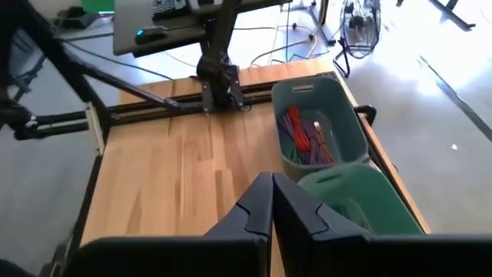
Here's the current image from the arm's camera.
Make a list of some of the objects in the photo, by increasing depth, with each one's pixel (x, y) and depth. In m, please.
- green plastic bin: [360, 192], 0.556 m
- purple cable bundle: [317, 158], 0.662 m
- red cable bundle: [302, 141], 0.680 m
- purple cable bundle: [284, 121], 0.716 m
- green plastic bin: [323, 100], 0.723 m
- black computer mouse: [144, 35], 0.955 m
- black floor fan: [360, 21], 2.112 m

